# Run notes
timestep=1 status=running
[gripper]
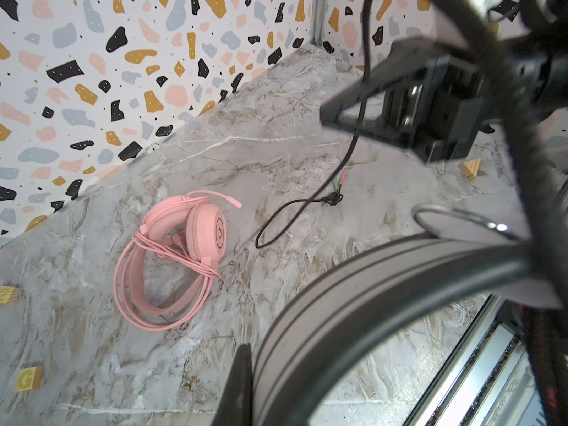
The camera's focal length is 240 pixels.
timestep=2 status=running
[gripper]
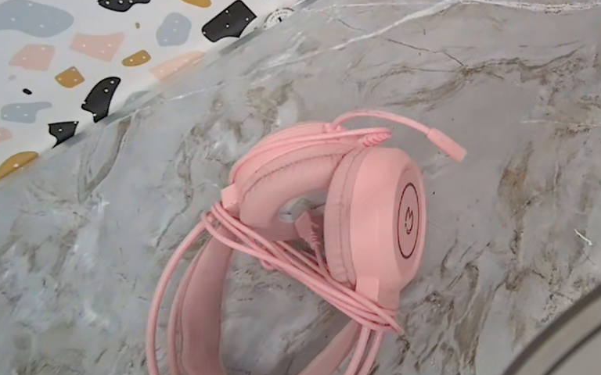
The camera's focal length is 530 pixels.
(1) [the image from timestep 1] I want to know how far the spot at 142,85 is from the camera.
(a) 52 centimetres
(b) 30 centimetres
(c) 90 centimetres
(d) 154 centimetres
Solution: a
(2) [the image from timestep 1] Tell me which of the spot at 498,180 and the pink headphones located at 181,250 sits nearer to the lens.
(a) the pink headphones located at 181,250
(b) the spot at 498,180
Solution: a
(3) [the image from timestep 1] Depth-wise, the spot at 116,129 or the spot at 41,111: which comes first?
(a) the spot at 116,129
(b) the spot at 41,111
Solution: b
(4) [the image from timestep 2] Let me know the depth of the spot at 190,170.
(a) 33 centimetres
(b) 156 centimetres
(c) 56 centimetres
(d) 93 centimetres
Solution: c
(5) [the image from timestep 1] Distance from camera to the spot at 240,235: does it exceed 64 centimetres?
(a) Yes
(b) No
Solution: b
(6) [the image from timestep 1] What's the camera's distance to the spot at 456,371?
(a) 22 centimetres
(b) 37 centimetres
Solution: b
